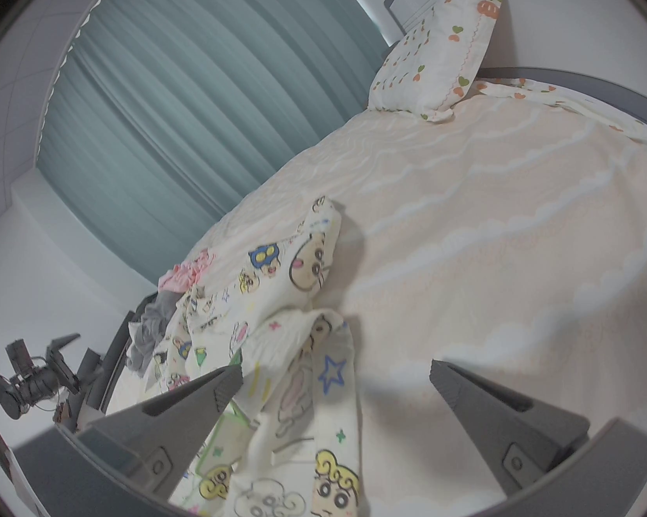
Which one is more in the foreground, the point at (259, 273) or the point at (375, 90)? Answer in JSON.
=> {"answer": "point at (259, 273)"}
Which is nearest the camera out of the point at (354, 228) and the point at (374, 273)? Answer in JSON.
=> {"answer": "point at (374, 273)"}
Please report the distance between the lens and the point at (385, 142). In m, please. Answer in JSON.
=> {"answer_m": 0.364}
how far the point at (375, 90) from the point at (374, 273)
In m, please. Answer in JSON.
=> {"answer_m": 0.834}
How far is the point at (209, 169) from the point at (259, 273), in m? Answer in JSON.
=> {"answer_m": 1.511}
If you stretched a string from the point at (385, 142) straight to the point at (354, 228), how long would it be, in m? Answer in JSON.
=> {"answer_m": 0.261}
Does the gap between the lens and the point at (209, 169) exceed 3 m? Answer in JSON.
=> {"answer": false}
